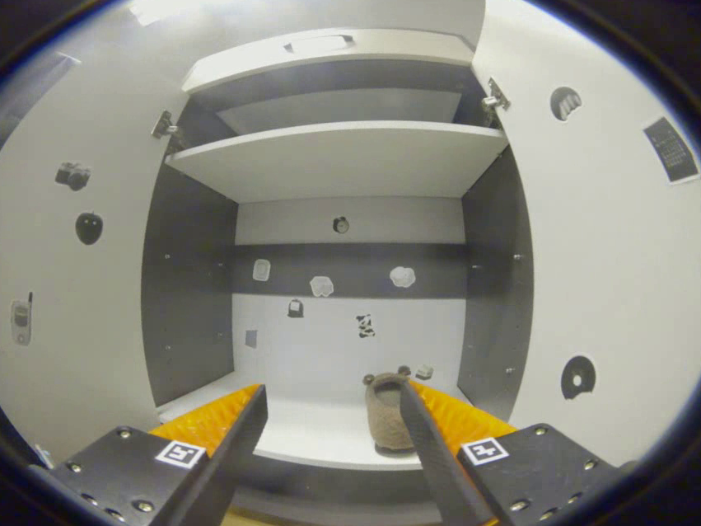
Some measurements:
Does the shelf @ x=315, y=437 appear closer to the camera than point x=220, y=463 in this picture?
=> Nope
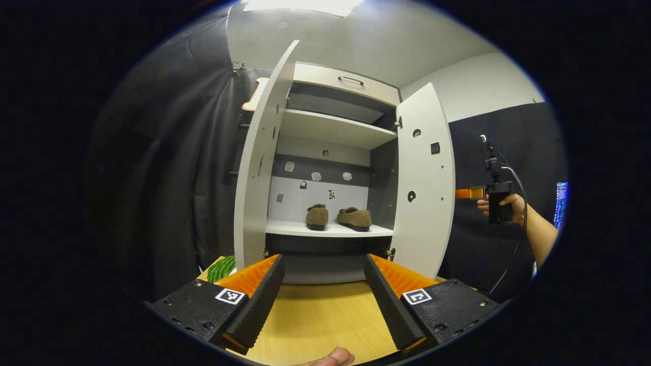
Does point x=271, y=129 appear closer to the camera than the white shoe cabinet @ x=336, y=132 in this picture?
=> Yep
